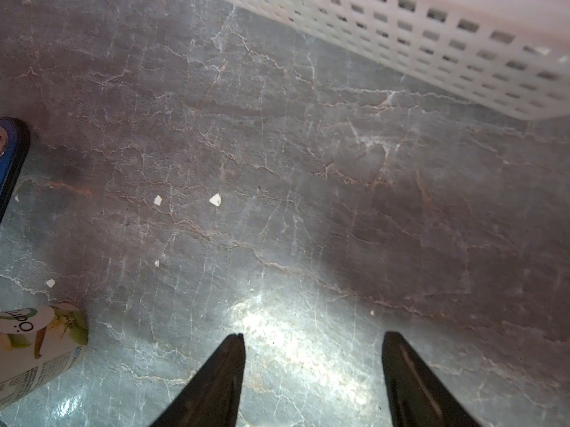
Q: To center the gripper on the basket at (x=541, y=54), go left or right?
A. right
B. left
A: A. right
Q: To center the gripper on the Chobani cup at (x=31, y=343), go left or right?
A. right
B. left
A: B. left
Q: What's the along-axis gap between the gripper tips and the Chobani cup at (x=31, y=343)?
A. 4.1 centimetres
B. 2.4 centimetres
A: A. 4.1 centimetres
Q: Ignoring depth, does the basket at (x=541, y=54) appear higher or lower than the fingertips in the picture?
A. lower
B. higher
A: B. higher
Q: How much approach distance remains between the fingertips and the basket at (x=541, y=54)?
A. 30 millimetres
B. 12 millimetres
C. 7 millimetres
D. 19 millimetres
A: A. 30 millimetres
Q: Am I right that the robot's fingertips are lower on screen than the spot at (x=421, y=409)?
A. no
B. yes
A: A. no
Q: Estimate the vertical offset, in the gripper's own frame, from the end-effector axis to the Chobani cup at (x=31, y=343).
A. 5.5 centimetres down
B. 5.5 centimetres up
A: A. 5.5 centimetres down
